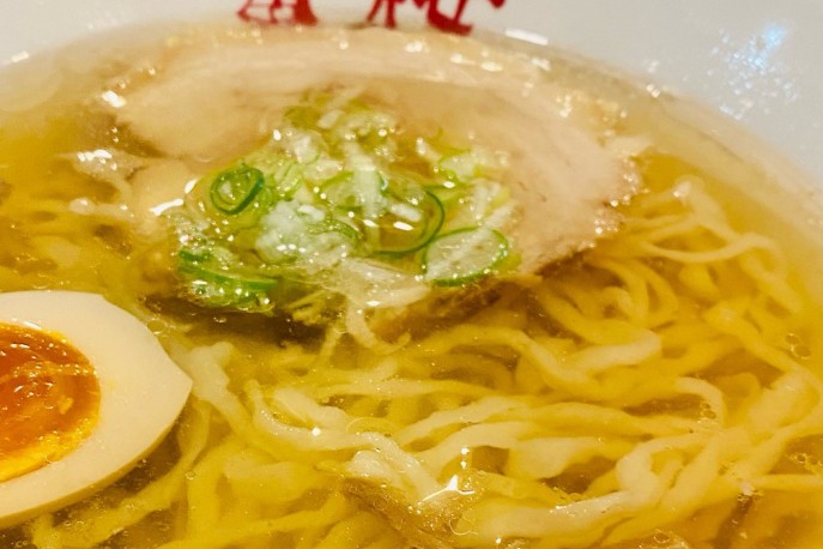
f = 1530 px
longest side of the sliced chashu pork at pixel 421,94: 3.6in
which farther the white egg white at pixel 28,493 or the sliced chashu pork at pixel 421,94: the sliced chashu pork
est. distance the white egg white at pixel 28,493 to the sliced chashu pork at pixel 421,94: 4.7in
